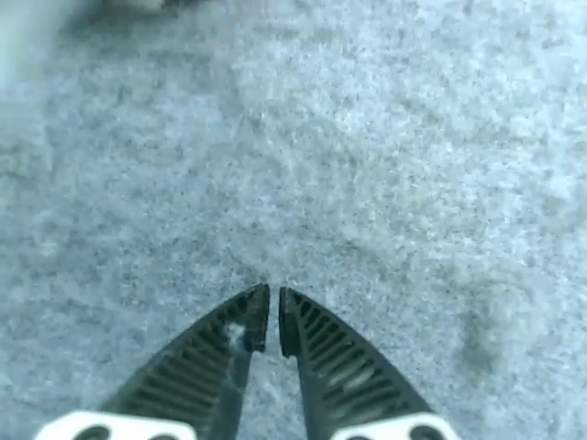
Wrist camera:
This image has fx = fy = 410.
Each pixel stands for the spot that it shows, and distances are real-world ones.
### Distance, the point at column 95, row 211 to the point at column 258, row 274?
5.6cm

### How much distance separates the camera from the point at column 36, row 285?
12.9cm

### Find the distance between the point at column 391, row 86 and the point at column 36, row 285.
13.3cm

